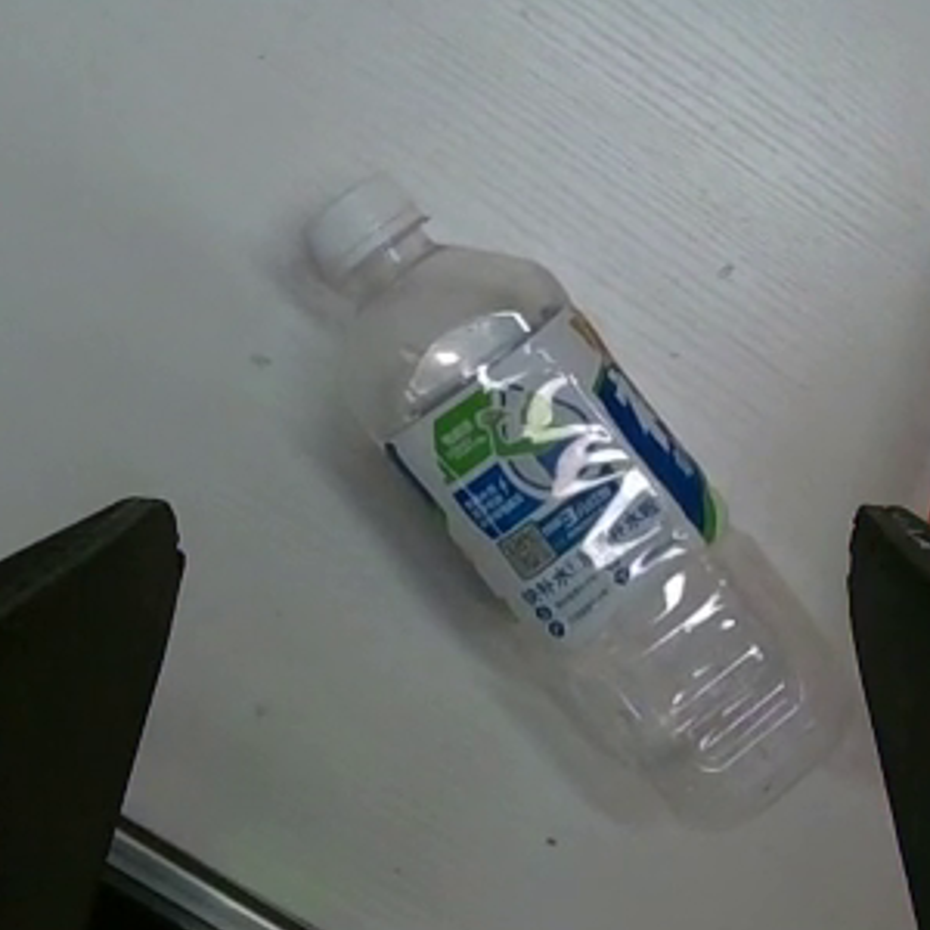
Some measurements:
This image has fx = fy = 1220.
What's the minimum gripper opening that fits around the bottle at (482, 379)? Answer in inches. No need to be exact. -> roughly 2 in
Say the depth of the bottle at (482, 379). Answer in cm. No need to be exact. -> roughly 30 cm
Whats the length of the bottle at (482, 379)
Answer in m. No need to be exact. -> roughly 0.19 m
